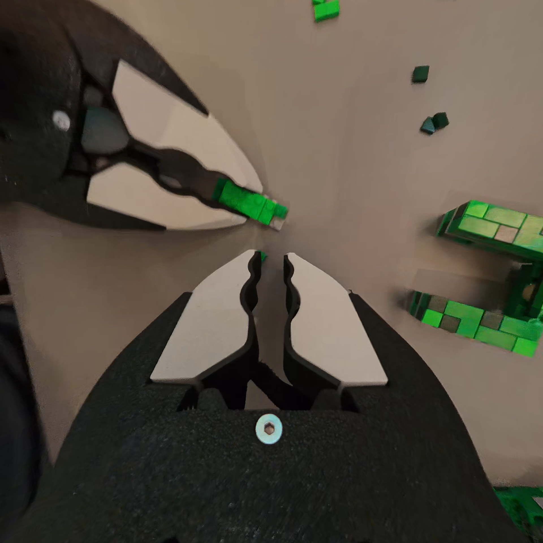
**Question:** quick check: the assembly at (252,205) or point (380,388) closer to cam?
**Answer:** point (380,388)

**Question:** quick check: point (173,220) or point (260,238) closer to cam?
**Answer:** point (173,220)

**Question:** quick check: point (442,42) or point (350,311) closer to cam?
**Answer:** point (350,311)

**Question:** quick check: point (505,239) or point (299,35) closer to cam?
**Answer:** point (505,239)

**Question:** So how far is the assembly at (252,205) from point (299,35) in millimetres? No need to be exact. Spell it out.
**Answer:** one hundred twenty-four millimetres

